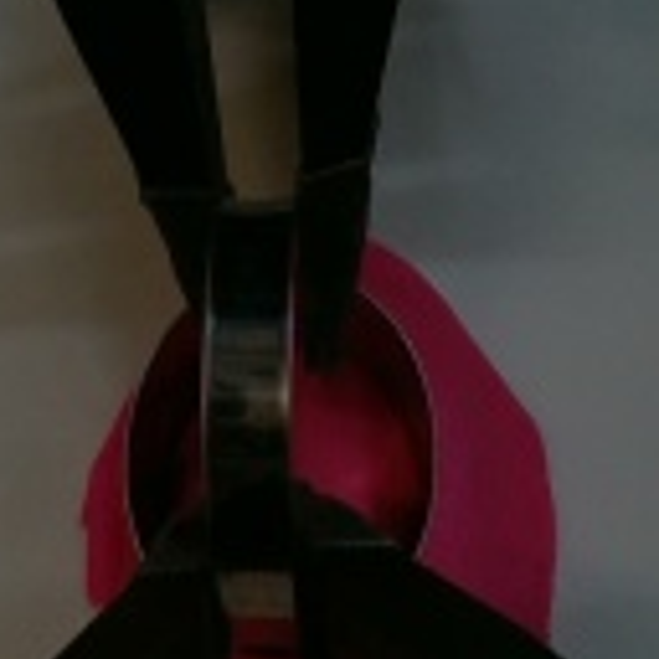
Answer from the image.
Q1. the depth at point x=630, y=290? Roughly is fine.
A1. I'd estimate 7 inches.

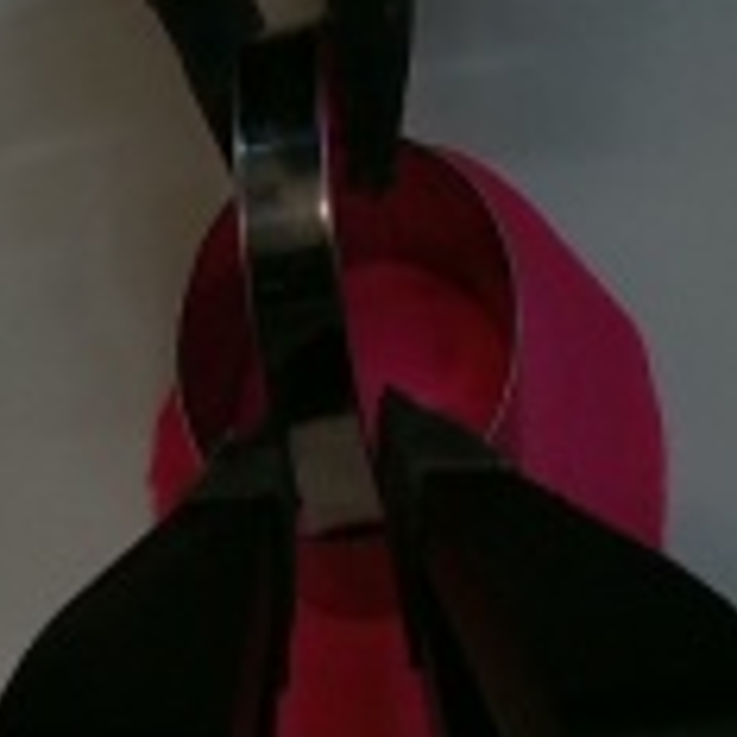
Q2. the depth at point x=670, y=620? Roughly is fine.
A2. I'd estimate 3 inches.

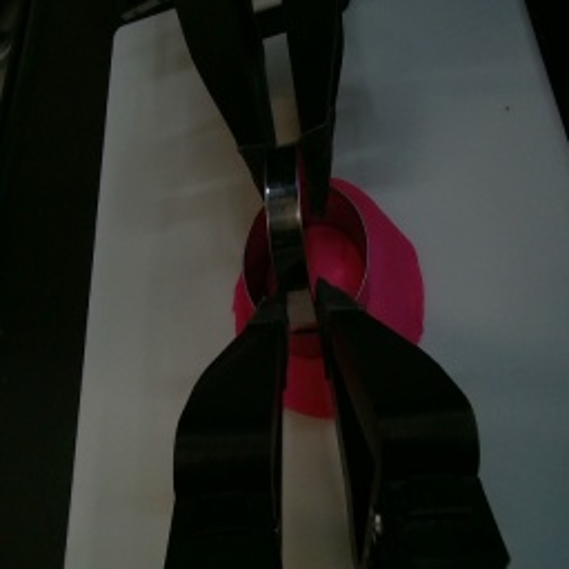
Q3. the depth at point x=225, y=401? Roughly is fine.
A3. I'd estimate 3 inches.

